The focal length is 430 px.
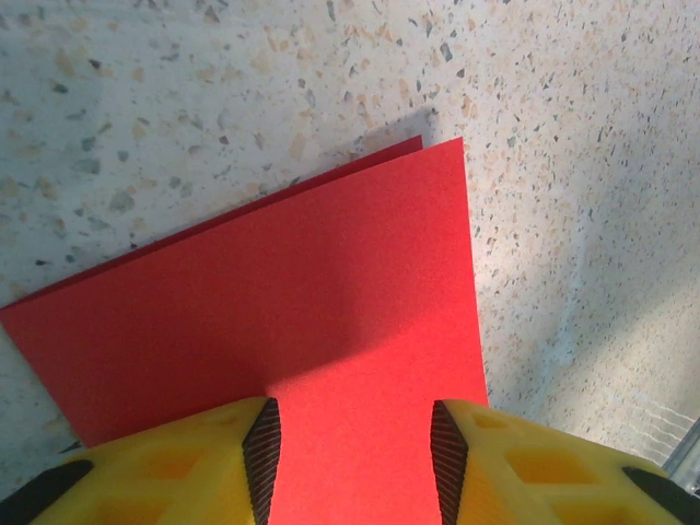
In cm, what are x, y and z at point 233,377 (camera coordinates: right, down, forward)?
(-2.3, 2.3, 8.5)

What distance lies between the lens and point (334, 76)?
0.292 ft

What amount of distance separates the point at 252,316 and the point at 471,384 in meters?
0.08

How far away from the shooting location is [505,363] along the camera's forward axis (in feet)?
0.55

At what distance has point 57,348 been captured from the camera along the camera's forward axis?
0.222ft

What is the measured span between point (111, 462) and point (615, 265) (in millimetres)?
227

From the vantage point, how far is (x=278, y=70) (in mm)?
81

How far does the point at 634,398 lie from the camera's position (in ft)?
0.98

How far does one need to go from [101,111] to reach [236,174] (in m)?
0.02

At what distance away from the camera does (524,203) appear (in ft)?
0.48

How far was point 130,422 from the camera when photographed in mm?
77

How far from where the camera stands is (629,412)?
0.30 meters

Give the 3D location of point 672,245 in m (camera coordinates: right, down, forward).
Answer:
(0.203, -0.010, 0.265)

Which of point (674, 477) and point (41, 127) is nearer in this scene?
point (41, 127)

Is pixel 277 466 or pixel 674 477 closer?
pixel 277 466

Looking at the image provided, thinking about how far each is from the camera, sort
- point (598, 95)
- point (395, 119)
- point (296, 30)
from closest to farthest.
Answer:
point (296, 30)
point (395, 119)
point (598, 95)

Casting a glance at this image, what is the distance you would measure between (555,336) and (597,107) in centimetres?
9.6
